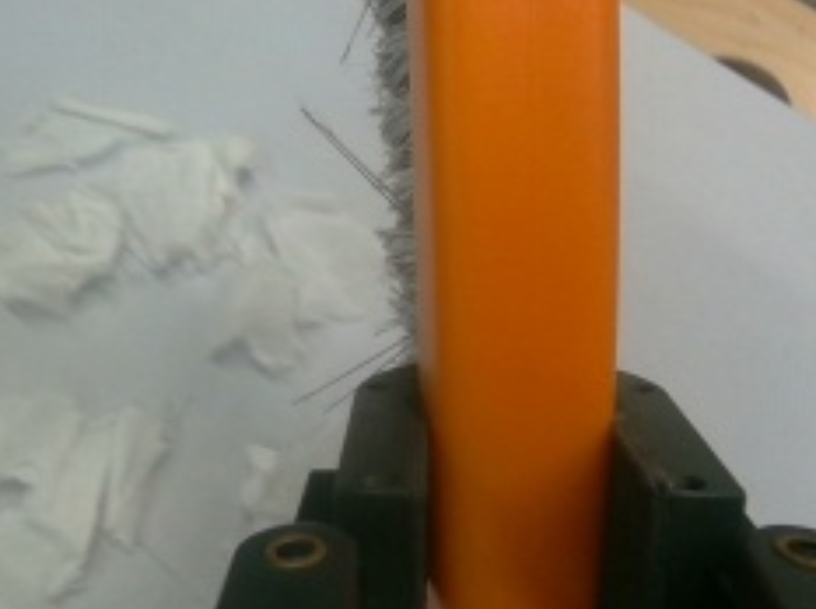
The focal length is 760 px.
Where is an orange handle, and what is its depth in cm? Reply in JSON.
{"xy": [513, 29], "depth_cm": 7.9}
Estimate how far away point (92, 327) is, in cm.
23.9
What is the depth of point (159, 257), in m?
0.250
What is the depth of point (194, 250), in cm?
25.3
